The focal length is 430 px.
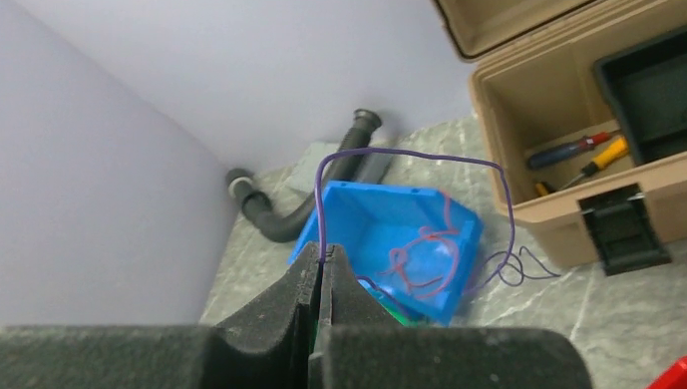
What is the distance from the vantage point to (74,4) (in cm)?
73.8

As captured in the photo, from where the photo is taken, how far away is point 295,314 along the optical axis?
84 millimetres

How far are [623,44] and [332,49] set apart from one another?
40.8 cm

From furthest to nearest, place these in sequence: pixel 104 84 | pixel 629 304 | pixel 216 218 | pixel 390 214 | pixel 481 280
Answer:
1. pixel 216 218
2. pixel 104 84
3. pixel 390 214
4. pixel 481 280
5. pixel 629 304

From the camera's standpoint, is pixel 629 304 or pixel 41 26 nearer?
pixel 629 304

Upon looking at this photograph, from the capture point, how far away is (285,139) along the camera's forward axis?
932 mm

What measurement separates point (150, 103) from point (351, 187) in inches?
21.05

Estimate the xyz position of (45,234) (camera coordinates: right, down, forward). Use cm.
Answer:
(-50.4, 6.8, 72.0)

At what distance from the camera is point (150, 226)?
0.877 metres

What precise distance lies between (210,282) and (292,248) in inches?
10.07

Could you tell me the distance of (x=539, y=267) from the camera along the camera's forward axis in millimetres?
548

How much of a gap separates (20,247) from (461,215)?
691 millimetres

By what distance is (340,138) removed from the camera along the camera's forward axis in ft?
2.932

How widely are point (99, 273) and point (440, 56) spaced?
0.705 meters

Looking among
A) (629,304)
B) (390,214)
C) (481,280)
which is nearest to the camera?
(629,304)

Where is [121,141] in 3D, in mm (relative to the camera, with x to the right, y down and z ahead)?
(-447, -107, 861)

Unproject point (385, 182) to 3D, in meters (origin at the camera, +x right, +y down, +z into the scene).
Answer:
(0.076, -0.023, 0.792)

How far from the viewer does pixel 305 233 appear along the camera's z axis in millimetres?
668

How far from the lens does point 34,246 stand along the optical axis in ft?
2.308

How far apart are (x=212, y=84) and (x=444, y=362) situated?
87.9 centimetres

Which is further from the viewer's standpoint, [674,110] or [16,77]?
[16,77]

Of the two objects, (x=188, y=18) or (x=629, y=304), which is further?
(x=188, y=18)

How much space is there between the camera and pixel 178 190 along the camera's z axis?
3.116 feet
